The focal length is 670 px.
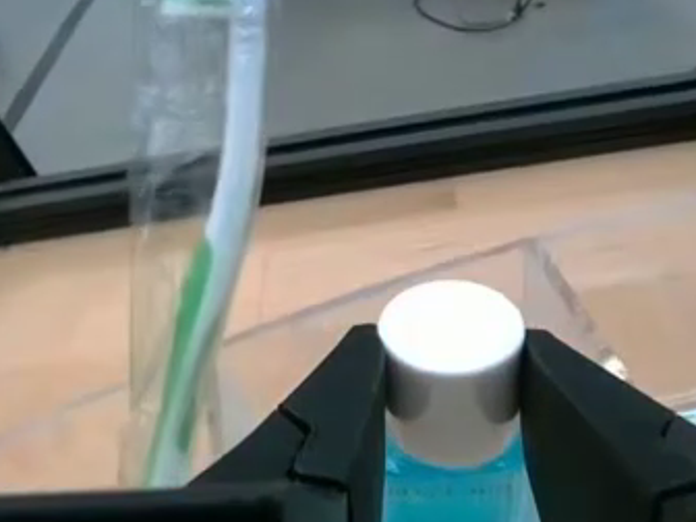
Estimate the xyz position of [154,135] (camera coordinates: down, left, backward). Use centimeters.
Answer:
(-2.1, 3.2, -11.4)

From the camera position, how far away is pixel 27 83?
2.26 metres

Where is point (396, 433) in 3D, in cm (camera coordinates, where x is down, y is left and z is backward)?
(2.6, -0.8, -10.3)

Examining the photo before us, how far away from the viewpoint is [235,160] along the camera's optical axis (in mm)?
113

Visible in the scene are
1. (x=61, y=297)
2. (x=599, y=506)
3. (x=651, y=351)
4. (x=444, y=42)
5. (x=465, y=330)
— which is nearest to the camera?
(x=599, y=506)

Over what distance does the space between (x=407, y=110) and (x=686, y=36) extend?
30.53 inches

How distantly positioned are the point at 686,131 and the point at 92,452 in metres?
0.24

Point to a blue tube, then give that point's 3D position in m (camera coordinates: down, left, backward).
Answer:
[448,458], at (0.030, -0.015, -0.102)

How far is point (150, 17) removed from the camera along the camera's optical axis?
109mm

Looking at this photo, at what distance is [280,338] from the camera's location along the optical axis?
23.0 centimetres

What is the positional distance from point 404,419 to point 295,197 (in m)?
0.18

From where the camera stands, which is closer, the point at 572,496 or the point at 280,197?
the point at 572,496

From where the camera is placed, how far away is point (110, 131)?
6.417ft

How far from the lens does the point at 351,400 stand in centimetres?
7.9

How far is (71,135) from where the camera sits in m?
1.99

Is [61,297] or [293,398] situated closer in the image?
[293,398]

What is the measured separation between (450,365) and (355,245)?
16.1cm

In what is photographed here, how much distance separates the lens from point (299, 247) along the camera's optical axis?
0.26 metres
